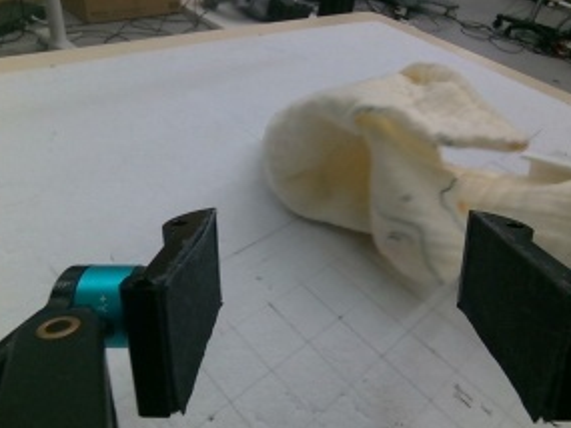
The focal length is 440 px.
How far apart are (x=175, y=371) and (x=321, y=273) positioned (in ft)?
0.463

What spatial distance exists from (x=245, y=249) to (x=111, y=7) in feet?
7.608

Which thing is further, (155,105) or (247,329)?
(155,105)

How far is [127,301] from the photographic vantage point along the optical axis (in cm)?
7.0

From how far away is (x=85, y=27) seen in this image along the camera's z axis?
206.5 cm

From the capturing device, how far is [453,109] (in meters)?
0.209

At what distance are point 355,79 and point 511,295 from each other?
34.7 cm

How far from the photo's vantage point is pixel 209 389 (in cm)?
15.7

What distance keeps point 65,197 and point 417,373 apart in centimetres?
18.7

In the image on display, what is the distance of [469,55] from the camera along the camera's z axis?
1.747 ft

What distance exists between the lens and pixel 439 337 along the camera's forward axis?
18.8cm

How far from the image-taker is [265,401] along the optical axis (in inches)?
6.15

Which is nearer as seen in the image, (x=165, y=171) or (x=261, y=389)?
(x=261, y=389)

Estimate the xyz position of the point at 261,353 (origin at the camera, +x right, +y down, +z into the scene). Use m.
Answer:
(-0.009, 0.055, 0.171)

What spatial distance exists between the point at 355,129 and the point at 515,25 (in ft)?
11.993

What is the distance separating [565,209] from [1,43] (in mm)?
2173

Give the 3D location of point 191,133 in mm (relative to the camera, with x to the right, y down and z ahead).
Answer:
(-61, -53, 286)

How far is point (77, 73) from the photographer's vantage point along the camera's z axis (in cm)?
32.7

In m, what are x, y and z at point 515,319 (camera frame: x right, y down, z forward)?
(0.042, 0.019, 0.078)

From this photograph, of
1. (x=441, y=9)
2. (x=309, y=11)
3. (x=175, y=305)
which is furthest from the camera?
(x=441, y=9)

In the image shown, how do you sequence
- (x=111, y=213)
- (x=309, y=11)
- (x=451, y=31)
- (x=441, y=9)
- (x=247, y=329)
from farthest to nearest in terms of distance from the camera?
(x=441, y=9) → (x=451, y=31) → (x=309, y=11) → (x=111, y=213) → (x=247, y=329)

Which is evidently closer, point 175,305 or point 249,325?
point 175,305

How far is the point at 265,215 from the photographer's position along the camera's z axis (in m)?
0.235
